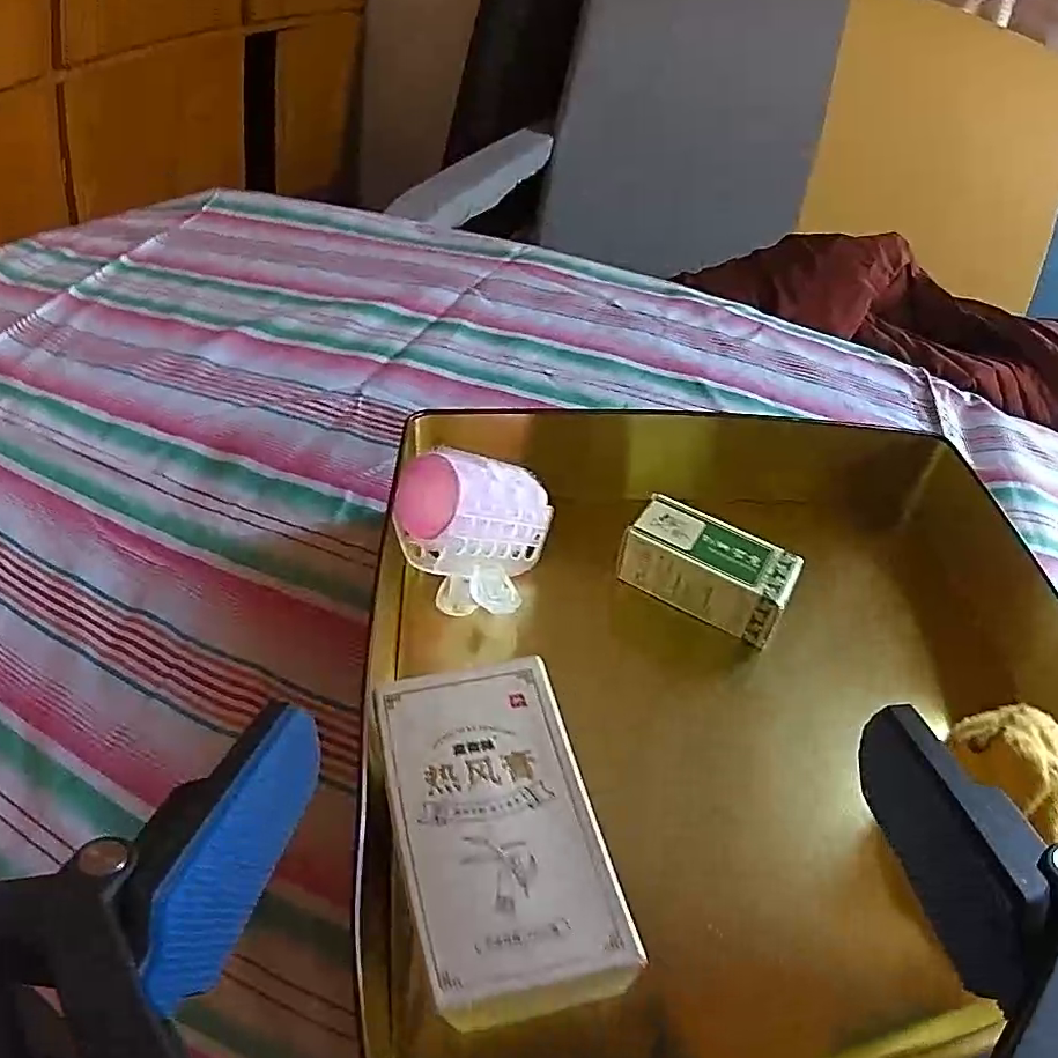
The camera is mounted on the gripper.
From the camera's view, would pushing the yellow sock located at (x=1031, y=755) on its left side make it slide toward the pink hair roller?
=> no
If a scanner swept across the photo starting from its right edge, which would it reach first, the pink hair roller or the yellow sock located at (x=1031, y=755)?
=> the yellow sock
